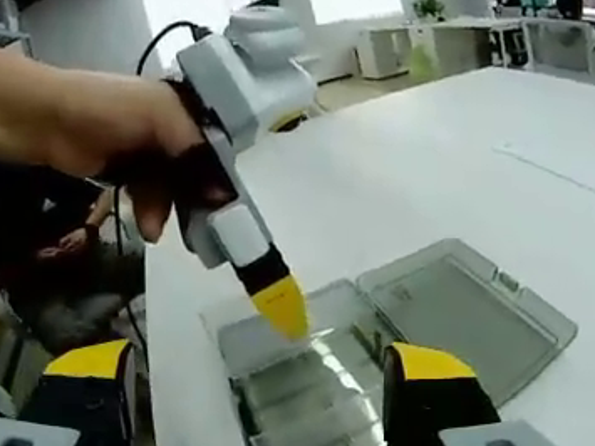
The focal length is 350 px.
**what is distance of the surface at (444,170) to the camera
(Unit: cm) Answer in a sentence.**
Along the camera's viewing axis, the surface at (444,170) is 51cm out.

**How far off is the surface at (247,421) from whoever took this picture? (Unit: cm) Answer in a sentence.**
Looking through the camera, the surface at (247,421) is about 20cm away.

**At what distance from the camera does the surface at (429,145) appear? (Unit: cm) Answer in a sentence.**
From where the picture was taken, the surface at (429,145) is about 60cm away.

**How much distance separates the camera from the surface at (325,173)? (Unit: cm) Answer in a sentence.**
The surface at (325,173) is at a depth of 59cm.

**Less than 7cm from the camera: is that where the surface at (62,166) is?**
no

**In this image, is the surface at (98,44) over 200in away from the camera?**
no

